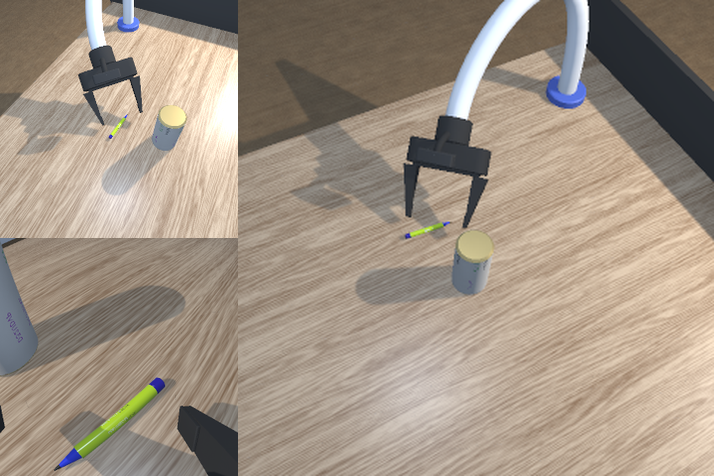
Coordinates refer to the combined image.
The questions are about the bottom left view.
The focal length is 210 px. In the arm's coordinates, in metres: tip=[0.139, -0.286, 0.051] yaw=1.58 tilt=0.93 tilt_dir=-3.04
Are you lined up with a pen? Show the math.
Pen: at (113, 423)
Where the gripper would land, going straight down: (93, 432)
Offset right in the image ≈ 0.014 m
Offset up in the image ≈ 0.005 m
Image right, in the arm's axes = (cos(yaw), sin(yaw)) = (cos(1.58), sin(1.58)) = (-0.009, 1.000)
Image up, in the arm's axes = (-sin(yaw), cos(yaw)) = (-1.000, -0.009)
Move = offset right · image right + offset up · image up = 0.014 · (-0.009, 1.000) + 0.005 · (-1.000, -0.009) = (-0.005, 0.014) m
New position = tip + move = (0.139, -0.286) + (-0.005, 0.014) = (0.134, -0.272) m
Distance to move = √((-0.005)² + 0.014²) = 0.015 m
Lined up (within 0.02 m)? 0.015 < 0.02, so yes
